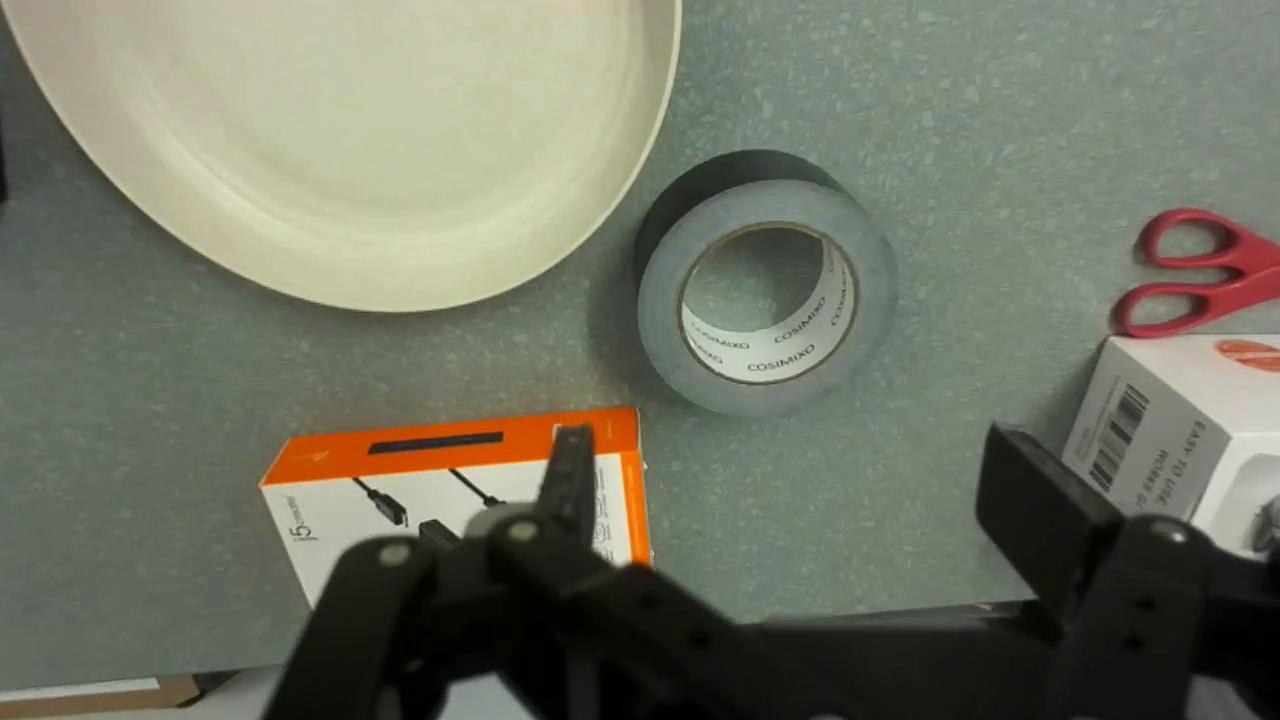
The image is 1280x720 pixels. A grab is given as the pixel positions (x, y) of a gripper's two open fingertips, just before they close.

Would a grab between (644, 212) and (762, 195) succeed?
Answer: No

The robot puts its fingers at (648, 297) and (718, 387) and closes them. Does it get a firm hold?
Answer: No

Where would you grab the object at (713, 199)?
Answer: [[626, 338], [706, 302]]

